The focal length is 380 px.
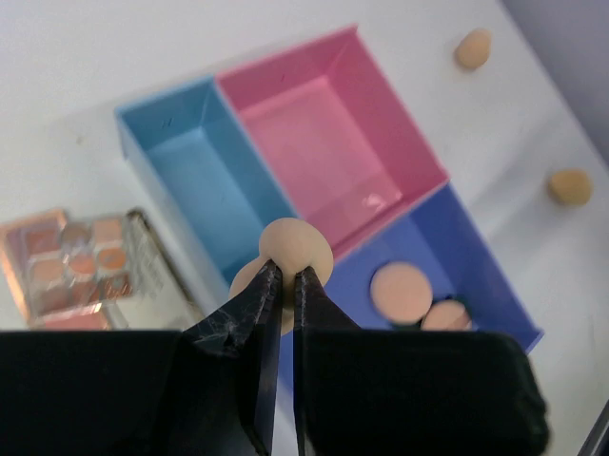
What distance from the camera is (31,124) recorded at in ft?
0.943

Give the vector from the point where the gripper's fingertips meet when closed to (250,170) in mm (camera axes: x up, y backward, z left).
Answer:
(65, -148, 37)

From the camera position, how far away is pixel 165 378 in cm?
3.4

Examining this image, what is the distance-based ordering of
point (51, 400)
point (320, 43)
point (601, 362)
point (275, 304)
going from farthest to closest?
point (601, 362) → point (320, 43) → point (275, 304) → point (51, 400)

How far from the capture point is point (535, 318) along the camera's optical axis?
1.449 feet

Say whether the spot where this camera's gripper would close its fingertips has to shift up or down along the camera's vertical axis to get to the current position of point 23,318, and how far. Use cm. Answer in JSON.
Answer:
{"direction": "down", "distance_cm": 4.4}

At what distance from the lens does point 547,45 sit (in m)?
0.569

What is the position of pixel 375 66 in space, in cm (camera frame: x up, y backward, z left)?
(15.0, -34.0, -6.5)

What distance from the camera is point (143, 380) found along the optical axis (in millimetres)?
31

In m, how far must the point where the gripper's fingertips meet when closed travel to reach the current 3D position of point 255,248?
0.183

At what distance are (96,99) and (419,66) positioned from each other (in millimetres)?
364

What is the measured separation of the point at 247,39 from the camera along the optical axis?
37.9 centimetres

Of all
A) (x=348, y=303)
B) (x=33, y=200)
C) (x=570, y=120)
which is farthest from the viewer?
(x=570, y=120)

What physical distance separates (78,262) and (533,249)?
492 mm

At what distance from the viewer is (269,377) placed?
8.5 cm

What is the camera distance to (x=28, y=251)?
0.256 metres

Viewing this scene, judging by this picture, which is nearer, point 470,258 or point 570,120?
point 470,258

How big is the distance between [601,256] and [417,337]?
626 mm

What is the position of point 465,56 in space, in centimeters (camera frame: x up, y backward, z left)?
(22.4, -47.4, -20.7)

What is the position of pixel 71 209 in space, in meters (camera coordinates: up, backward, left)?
(0.017, -0.285, 0.179)

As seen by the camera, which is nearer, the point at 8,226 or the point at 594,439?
the point at 8,226

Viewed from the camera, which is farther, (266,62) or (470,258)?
(470,258)

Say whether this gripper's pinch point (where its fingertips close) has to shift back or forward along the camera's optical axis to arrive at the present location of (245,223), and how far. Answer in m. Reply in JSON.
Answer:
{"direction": "forward", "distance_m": 0.180}

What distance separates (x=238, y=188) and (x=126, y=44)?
0.163 meters

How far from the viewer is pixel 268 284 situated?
0.117 metres

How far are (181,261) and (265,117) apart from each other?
0.525ft

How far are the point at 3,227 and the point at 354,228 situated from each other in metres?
0.283
